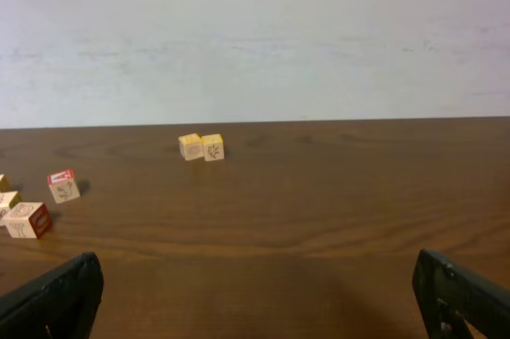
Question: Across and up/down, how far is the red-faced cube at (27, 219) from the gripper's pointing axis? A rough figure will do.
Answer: 241 millimetres left and 123 millimetres down

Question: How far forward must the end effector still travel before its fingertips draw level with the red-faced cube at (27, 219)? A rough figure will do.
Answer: 207 millimetres

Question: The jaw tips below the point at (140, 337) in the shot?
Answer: no

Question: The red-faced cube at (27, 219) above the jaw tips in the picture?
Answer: yes

